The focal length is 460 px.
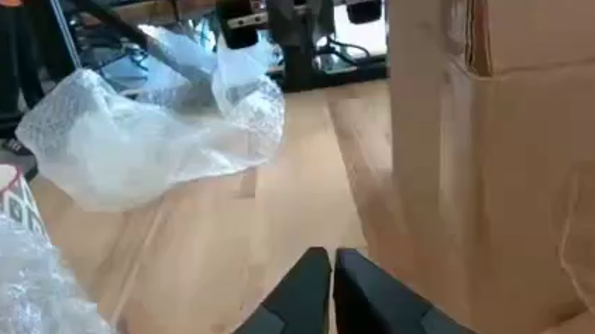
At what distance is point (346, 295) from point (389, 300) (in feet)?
0.044

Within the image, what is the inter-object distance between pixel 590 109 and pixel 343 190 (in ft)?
0.909

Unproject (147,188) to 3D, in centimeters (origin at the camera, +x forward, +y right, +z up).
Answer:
(46.2, -15.1, -2.2)

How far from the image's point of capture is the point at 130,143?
0.461m

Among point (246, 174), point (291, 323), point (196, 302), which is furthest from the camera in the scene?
point (246, 174)

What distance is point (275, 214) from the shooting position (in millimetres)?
425

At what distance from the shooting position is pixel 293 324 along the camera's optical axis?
0.067 m

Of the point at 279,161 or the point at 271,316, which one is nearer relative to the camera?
the point at 271,316

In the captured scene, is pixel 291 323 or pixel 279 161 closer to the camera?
pixel 291 323

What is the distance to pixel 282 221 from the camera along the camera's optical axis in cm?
41.3

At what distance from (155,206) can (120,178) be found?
0.150 feet

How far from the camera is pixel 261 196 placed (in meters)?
0.458

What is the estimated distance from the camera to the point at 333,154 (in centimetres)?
51.3

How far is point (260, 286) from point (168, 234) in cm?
13.7

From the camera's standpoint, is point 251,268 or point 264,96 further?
point 264,96

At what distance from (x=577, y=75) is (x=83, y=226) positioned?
440 mm

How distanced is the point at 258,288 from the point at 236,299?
18mm

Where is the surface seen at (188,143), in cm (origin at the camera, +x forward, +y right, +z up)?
(48.7, -11.5, 2.5)

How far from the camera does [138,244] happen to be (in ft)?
1.359

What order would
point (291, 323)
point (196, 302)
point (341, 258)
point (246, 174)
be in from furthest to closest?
point (246, 174) > point (196, 302) > point (341, 258) > point (291, 323)

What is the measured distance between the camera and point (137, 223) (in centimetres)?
44.8

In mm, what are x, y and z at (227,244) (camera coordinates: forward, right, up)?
(395, -60, -68)

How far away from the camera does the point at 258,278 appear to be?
34.3cm
